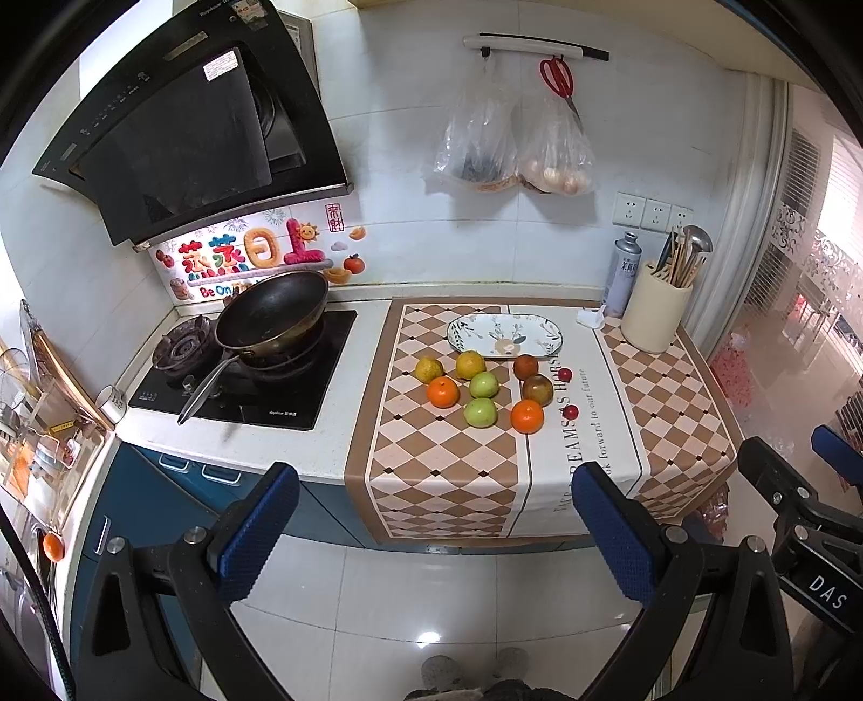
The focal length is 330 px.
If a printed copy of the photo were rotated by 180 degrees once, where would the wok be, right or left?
right
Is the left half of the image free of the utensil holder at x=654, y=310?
yes
